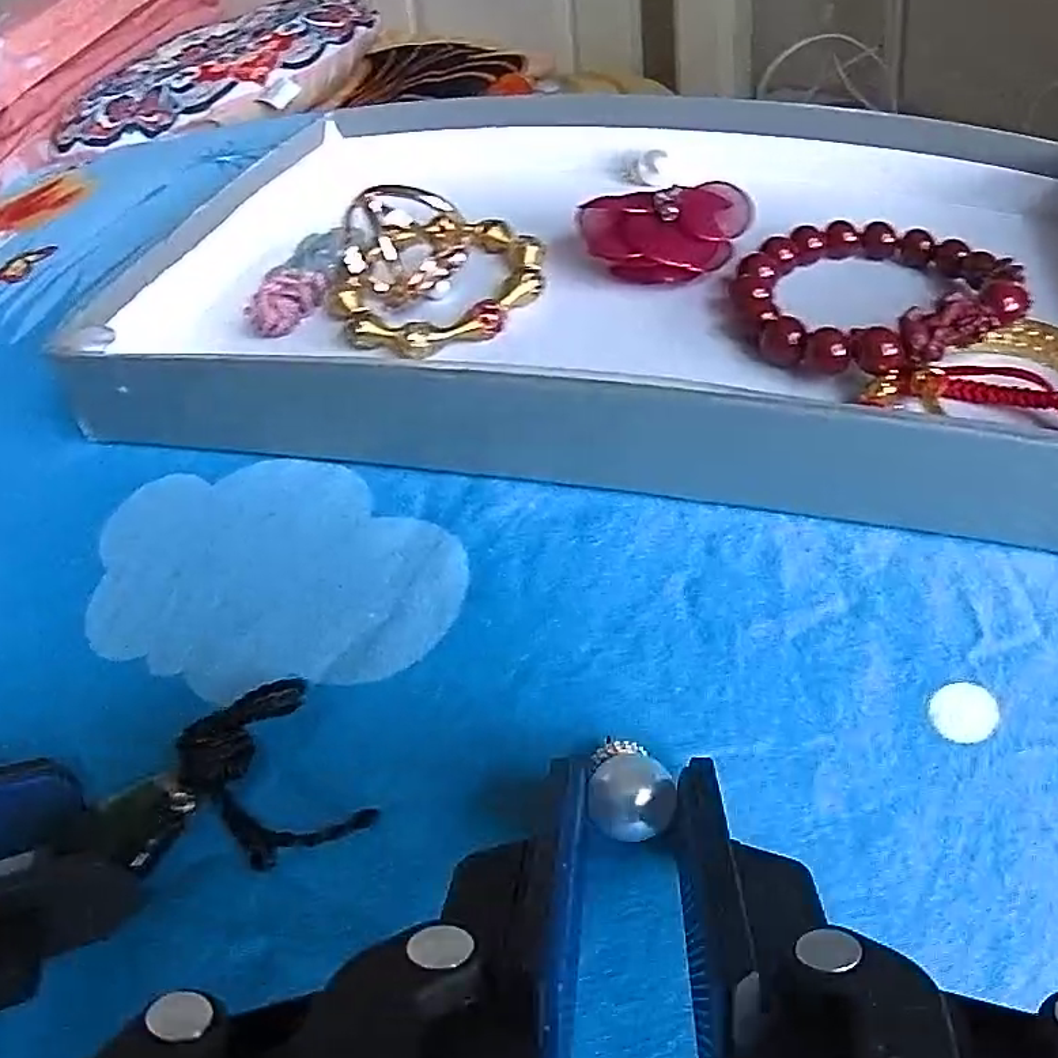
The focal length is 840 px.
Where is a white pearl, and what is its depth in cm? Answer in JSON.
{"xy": [628, 793], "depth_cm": 11.8}
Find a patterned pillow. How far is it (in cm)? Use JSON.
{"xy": [280, 57], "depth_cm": 60.9}
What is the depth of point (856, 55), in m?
0.642
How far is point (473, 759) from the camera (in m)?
0.136
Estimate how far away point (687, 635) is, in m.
0.150
